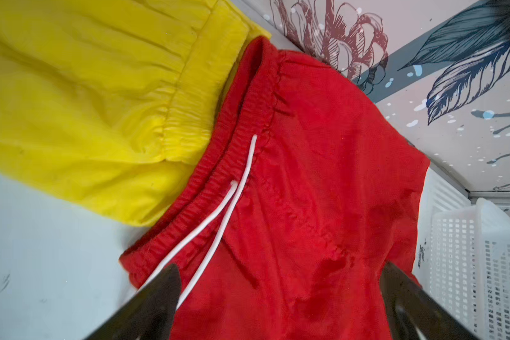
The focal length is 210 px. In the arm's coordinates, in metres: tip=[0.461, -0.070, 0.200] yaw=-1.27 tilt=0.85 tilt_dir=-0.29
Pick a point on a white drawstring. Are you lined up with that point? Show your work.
White drawstring: pixel (235, 191)
Where the gripper would land if lowered straight down: (201, 233)
Offset right in the image ≈ 0.033 m
Offset up in the image ≈ 0.040 m
Image right, in the arm's axes = (cos(yaw), sin(yaw)) = (cos(-1.27), sin(-1.27)) = (0.296, -0.955)
Image up, in the arm's axes = (-sin(yaw), cos(yaw)) = (0.955, 0.296)
Move = offset right × image right + offset up × image up = 0.033 × (0.296, -0.955) + 0.040 × (0.955, 0.296) = (0.048, -0.020) m
New position = tip + move = (0.461, -0.070) + (0.048, -0.020) = (0.509, -0.090) m
Length of the move = √(0.048² + (-0.020)²) = 0.052 m
Lined up (within 0.02 m)? 0.052 ≥ 0.02, so no
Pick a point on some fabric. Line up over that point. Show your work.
Fabric: pixel (111, 51)
Where the gripper would land if lowered straight down: (201, 233)
Offset right in the image ≈ -0.093 m
Offset up in the image ≈ 0.159 m
Image right, in the arm's axes = (cos(yaw), sin(yaw)) = (cos(-1.27), sin(-1.27)) = (0.296, -0.955)
Image up, in the arm's axes = (-sin(yaw), cos(yaw)) = (0.955, 0.296)
Move = offset right × image right + offset up × image up = -0.093 × (0.296, -0.955) + 0.159 × (0.955, 0.296) = (0.124, 0.136) m
New position = tip + move = (0.461, -0.070) + (0.124, 0.136) = (0.585, 0.066) m
Length of the move = √(0.124² + 0.136²) = 0.184 m
Lined up before moving (within 0.02 m)? 0.184 ≥ 0.02, so no
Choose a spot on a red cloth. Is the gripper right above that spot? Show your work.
Red cloth: pixel (325, 215)
Where the gripper would land if lowered straight down: (201, 233)
Offset right in the image ≈ 0.188 m
Offset up in the image ≈ 0.009 m
Image right, in the arm's axes = (cos(yaw), sin(yaw)) = (cos(-1.27), sin(-1.27)) = (0.296, -0.955)
Image up, in the arm's axes = (-sin(yaw), cos(yaw)) = (0.955, 0.296)
Move = offset right × image right + offset up × image up = 0.188 × (0.296, -0.955) + 0.009 × (0.955, 0.296) = (0.064, -0.177) m
New position = tip + move = (0.461, -0.070) + (0.064, -0.177) = (0.525, -0.247) m
Length of the move = √(0.064² + (-0.177)²) = 0.188 m
Lined up (within 0.02 m)? 0.188 ≥ 0.02, so no
